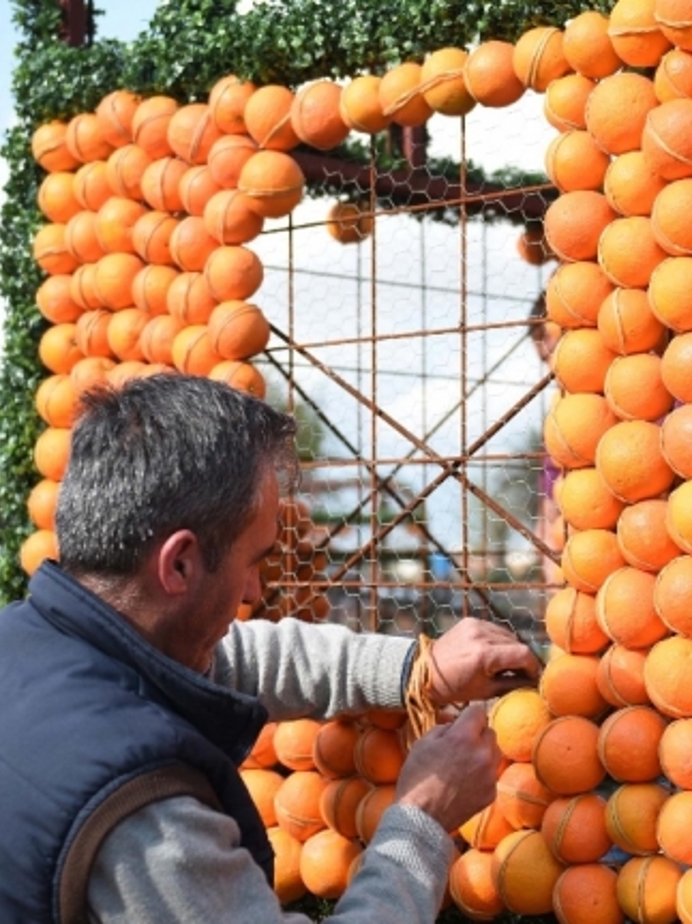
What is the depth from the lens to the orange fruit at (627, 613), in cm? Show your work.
Edges: (631, 566), (632, 649)
Actual size across the line of sight ≈ 22.2 cm
Size in pixels = sqrt((632 - 631)^2 + (649 - 566)^2) = 83 px
Focal length ≈ 1530 px
Depth = focal length * actual size / size in pixels = 1530 * 22.2 / 83 = 409.2 cm
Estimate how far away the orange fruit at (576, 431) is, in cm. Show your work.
Edges: (579, 393), (579, 468)
Actual size across the line of sight ≈ 21.1 cm
Size in pixels = 468 - 393 = 75 px
Depth = focal length * actual size / size in pixels = 1530 * 21.1 / 75 = 430.4 cm
